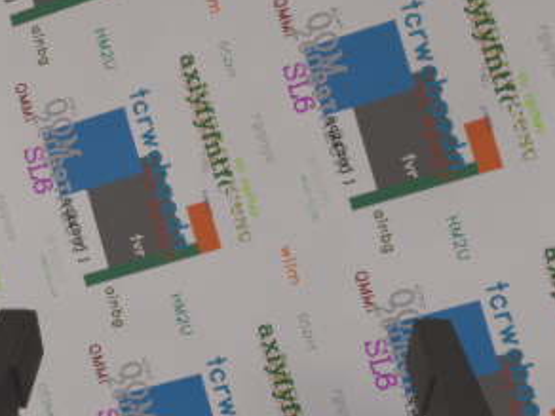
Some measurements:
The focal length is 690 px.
[request] Report the depth value at pixel <286, 92>.
[reply] 16.4cm.
[request] At what distance from the camera does pixel <445, 173> appear?
[reply] 16.2cm.
[request] Distance of pixel <244, 390> from the lens?
[reply] 16.6cm.
[request] Find the distance between pixel <445, 173> and pixel <356, 369>.
[reply] 5.0cm.
[request] How far back from the lens is pixel <97, 160>?
[reply] 16.8cm.
[request] camera to pixel <356, 369> distance pls
[reply] 16.4cm.
[request] Give the 3D distance separating pixel <244, 390> and pixel <97, 160>.
[reply] 6.6cm.
